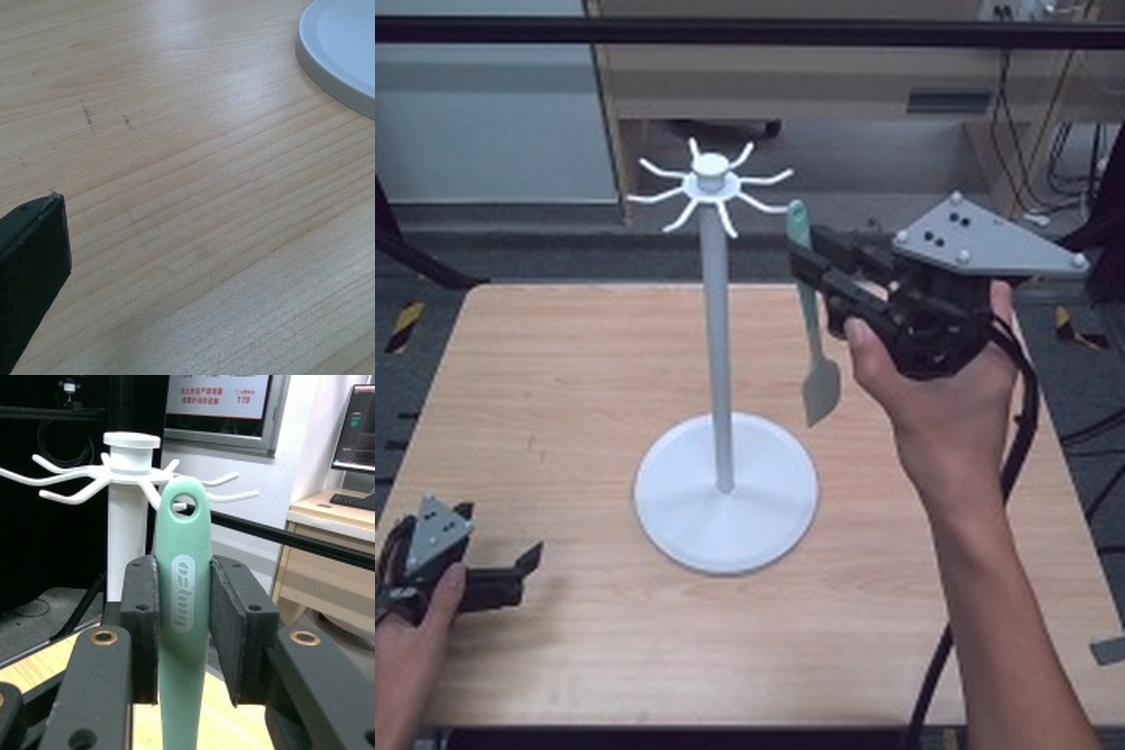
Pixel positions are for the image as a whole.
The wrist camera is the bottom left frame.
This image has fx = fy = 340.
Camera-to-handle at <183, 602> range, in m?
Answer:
0.09
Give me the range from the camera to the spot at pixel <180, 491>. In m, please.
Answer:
0.09
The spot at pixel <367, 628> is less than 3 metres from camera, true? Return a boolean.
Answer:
True
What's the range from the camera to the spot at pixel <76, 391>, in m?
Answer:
1.44
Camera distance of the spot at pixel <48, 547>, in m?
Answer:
1.64
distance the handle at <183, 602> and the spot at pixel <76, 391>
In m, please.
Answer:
1.62
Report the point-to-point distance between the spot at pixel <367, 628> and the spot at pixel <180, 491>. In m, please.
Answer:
1.49
